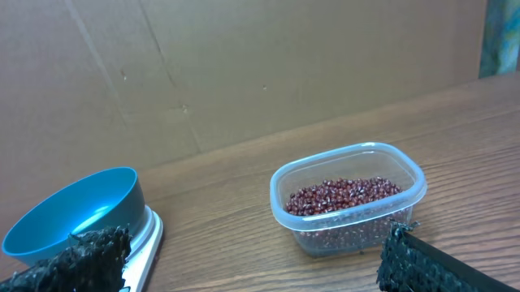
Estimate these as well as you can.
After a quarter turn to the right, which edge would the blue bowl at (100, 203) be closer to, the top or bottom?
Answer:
Top.
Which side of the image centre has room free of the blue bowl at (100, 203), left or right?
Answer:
Right.
